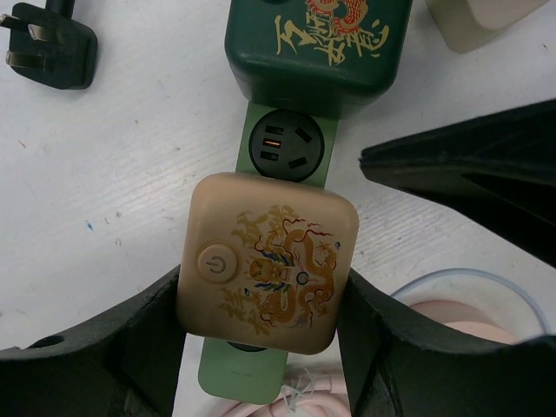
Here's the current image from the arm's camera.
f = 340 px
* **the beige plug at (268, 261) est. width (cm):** 5.5
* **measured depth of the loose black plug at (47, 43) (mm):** 168
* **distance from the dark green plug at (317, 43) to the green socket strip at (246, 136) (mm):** 61
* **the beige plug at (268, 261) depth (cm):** 11.1
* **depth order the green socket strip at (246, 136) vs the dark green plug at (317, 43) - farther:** green socket strip
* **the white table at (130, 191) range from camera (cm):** 19.7
